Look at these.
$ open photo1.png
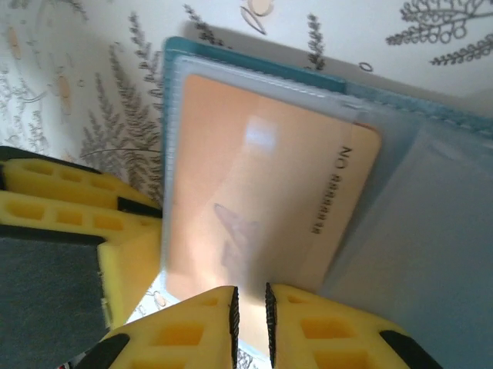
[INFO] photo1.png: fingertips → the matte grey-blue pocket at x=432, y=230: 54 mm
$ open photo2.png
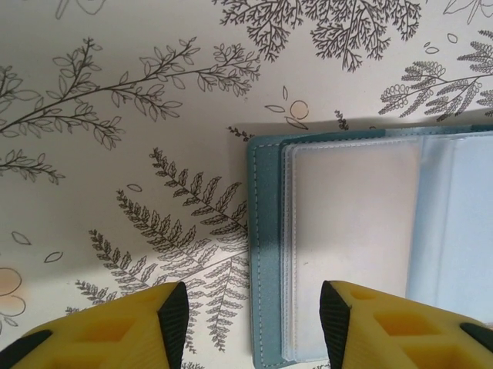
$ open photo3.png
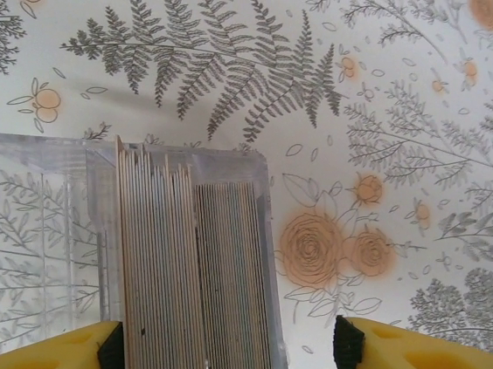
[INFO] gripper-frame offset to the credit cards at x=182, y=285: 14 mm to the left; 7 mm up; 12 mm forward
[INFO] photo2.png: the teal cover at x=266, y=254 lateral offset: 5 mm to the right
